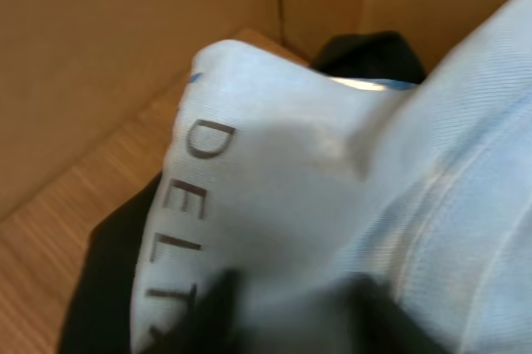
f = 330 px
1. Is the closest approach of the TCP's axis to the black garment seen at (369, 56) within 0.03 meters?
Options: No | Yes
No
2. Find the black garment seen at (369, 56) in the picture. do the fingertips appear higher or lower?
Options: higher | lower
lower
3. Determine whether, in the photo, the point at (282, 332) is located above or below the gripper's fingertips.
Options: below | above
below
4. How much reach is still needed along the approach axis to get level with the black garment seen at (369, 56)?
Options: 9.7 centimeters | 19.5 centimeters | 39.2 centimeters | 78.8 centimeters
9.7 centimeters
